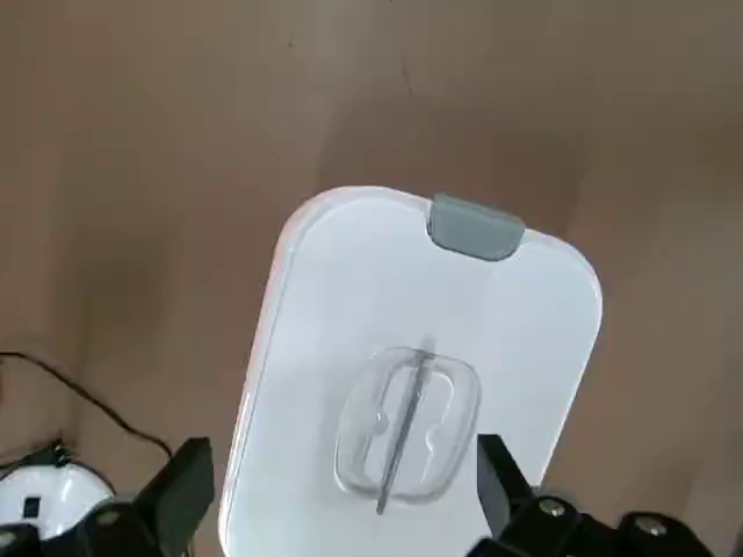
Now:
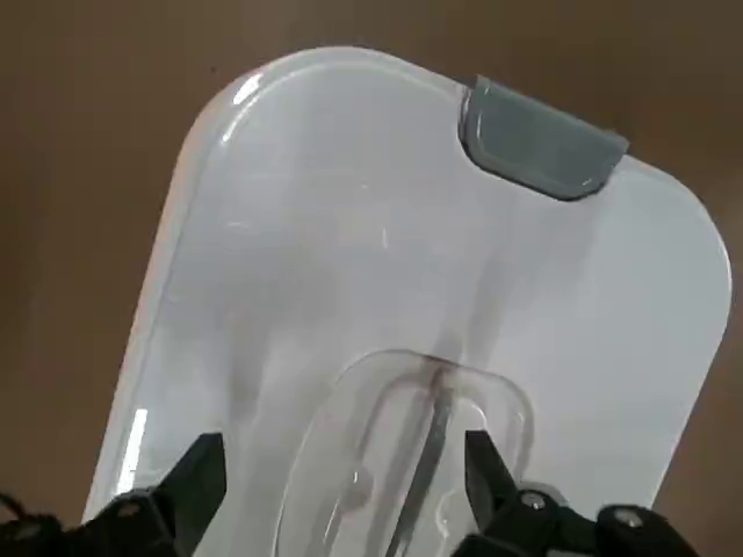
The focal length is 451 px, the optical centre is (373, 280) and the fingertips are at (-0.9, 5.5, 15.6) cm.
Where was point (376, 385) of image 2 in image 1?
[388, 366]
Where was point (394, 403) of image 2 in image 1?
[398, 375]
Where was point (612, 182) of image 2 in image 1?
[520, 249]
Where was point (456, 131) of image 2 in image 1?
[426, 228]
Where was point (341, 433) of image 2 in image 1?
[370, 392]
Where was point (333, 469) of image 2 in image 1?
[366, 412]
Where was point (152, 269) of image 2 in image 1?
[263, 320]
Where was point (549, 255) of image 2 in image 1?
[485, 292]
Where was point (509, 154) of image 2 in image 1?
[456, 240]
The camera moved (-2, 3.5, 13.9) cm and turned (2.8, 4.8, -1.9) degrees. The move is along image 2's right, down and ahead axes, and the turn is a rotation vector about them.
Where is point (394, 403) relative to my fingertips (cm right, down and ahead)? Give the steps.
Match in image 1: (398, 375)
Lens distortion: small
Without the rotation = (398, 375) rotated by (-2.8, -4.8, 1.9) degrees = (357, 398)
Shift in x = 357 - 394 = -37 px
Pixels from centre = 357 - 373 = -16 px
Depth = (focal length × move right - pixels from centre × move ahead) / shift = (451 × (-2) - (-16) × 13.9) / (-37) = (-902 - (-222.4)) / (-37) = -679.6 / (-37) = 18.4 cm
Right of the camera = (x - centre x) × depth / focal length = (394 - 373) × 18.4 / 451 = 0.9 cm
Down from the camera = (y - centre y) × depth / focal length = (403 - 280) × 18.4 / 451 = 5.0 cm
Offset = (right, down, depth) - fingertips = (0.9, 5.0, 18.4) - (-0.9, 5.5, 15.6) = (1.8, -0.5, 2.8) cm
Between the fingers? no
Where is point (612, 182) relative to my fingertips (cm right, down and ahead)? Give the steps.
Match in image 1: (520, 249)
Lens distortion: small
Without the rotation = (520, 249) rotated by (-2.8, -4.8, 1.9) degrees = (480, 276)
Shift in x = 480 - 612 = -132 px
Pixels from centre = 480 - 373 = 107 px
Depth = (focal length × move right - pixels from centre × move ahead) / shift = (451 × (-2) - 107 × 13.9) / (-132) = (-902 - 1487.3) / (-132) = -2389.3 / (-132) = 18.1 cm
Right of the camera = (x - centre x) × depth / focal length = (612 - 373) × 18.1 / 451 = 9.6 cm
Down from the camera = (y - centre y) × depth / focal length = (182 - 280) × 18.1 / 451 = -3.9 cm
Offset = (right, down, depth) - fingertips = (9.6, -3.9, 18.1) - (-0.9, 5.5, 15.6) = (10.5, -9.4, 2.5) cm
Between the fingers? no
